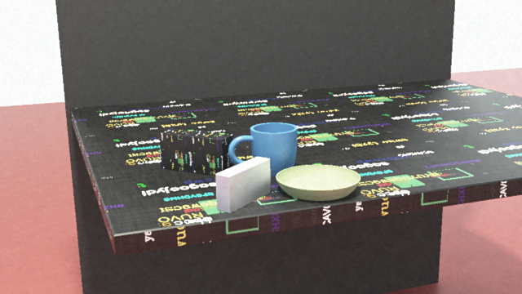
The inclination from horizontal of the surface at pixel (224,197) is 90°.
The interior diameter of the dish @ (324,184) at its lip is 0.124 m.
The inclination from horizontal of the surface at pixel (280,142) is 88°.
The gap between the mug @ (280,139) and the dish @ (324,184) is 0.018 m.
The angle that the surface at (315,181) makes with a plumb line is 90°.
